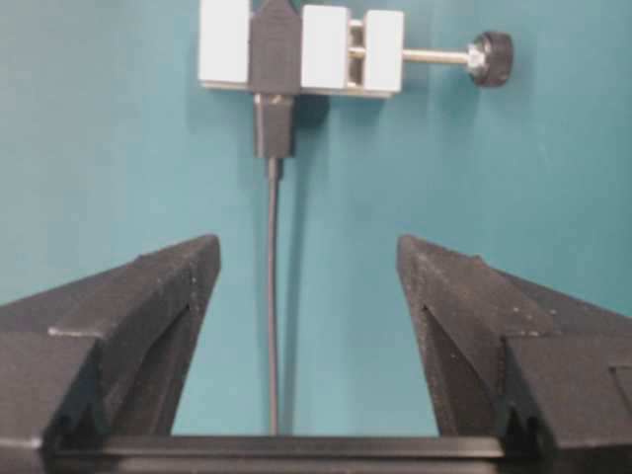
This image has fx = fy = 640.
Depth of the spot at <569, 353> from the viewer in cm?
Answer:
8.2
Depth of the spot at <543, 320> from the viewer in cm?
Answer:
9.0
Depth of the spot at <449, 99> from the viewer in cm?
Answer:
25.3
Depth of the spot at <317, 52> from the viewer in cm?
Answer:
21.9
